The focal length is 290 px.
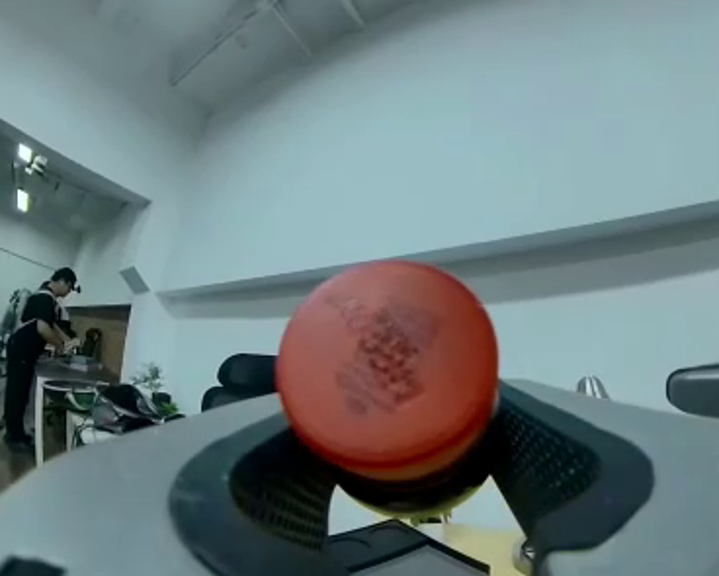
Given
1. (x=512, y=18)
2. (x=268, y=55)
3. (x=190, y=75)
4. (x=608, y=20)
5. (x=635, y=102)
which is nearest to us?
(x=635, y=102)

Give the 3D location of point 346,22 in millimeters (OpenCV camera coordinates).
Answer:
(-149, -1720, 1480)

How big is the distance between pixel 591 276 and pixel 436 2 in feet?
5.65

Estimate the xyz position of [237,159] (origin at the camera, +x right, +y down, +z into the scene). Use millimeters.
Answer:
(-827, -820, 1792)

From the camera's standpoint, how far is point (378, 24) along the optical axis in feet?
4.66

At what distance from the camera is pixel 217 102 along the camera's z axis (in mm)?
2284

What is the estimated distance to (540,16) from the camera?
0.82 metres

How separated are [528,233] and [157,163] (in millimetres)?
2644

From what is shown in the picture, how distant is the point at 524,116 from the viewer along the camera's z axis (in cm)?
80.2

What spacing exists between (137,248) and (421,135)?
2115 millimetres

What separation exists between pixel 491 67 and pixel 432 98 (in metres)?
0.28

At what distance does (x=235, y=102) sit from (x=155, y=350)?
6.728 feet

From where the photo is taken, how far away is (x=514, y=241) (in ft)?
2.59

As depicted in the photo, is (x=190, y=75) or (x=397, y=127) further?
(x=190, y=75)

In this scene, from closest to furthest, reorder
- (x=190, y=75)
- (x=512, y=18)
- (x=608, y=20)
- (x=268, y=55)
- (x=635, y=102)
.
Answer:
(x=635, y=102) < (x=608, y=20) < (x=512, y=18) < (x=268, y=55) < (x=190, y=75)

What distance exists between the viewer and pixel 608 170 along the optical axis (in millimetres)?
623

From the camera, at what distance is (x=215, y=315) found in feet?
5.79

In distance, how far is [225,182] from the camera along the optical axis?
70.25 inches

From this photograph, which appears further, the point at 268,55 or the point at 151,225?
the point at 151,225

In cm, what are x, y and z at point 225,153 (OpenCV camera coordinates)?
(-98.7, -92.9, 192.7)

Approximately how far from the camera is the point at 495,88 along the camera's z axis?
34.84 inches

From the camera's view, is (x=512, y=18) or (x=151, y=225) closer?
(x=512, y=18)

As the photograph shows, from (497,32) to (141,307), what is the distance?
2.87 meters
